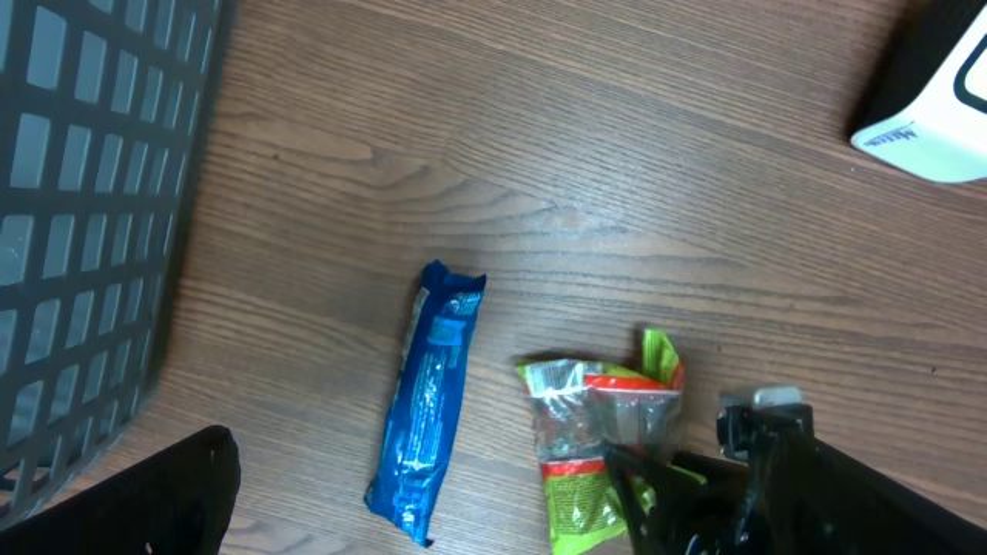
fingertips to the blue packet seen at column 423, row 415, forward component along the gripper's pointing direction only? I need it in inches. 7.2 inches
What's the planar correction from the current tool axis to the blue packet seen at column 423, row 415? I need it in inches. Left: 1.8 inches, down: 5.9 inches
